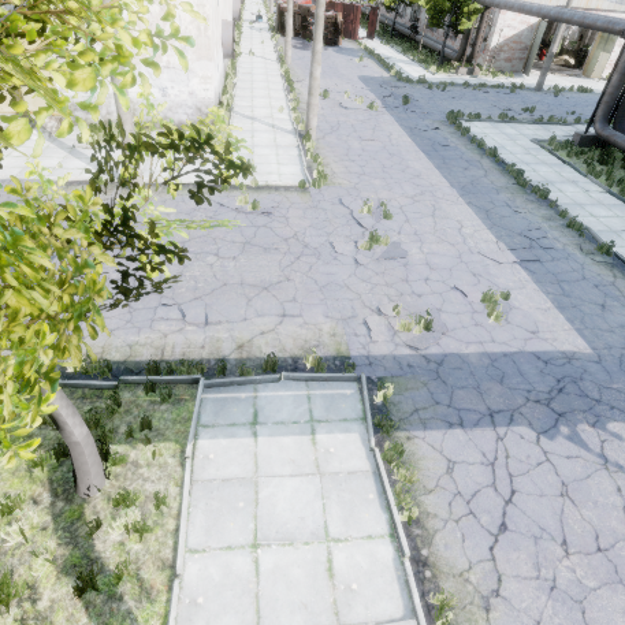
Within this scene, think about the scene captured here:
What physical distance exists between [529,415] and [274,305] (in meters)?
5.74

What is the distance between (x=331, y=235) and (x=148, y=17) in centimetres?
1204

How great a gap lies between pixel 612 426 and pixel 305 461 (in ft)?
19.2

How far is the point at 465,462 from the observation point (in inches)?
301

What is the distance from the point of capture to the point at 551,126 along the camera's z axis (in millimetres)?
24118

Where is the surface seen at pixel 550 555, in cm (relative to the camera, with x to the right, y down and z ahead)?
(342, 347, 664)

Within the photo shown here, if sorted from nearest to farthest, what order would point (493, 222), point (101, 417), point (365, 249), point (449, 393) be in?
point (101, 417) < point (449, 393) < point (365, 249) < point (493, 222)

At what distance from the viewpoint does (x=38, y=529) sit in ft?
20.6

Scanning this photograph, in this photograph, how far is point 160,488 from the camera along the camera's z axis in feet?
22.5

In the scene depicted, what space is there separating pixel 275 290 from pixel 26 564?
6.81 metres

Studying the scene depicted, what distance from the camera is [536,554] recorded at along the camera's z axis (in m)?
6.64

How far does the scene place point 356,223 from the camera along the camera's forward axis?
13.7 metres

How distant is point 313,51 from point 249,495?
55.2ft

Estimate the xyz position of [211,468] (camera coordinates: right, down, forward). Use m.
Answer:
(-1.62, 2.46, 7.18)

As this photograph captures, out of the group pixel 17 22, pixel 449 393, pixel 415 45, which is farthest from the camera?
pixel 415 45

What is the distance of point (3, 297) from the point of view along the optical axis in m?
2.48

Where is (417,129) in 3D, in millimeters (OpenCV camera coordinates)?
(5390, -9435, 21864)

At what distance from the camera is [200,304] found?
398 inches

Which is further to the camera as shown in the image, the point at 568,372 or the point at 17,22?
the point at 568,372

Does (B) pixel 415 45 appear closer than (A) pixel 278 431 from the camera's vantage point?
No

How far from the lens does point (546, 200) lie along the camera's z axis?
16.3m

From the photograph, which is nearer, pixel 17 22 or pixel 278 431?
pixel 17 22

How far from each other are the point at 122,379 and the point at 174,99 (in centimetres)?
1478
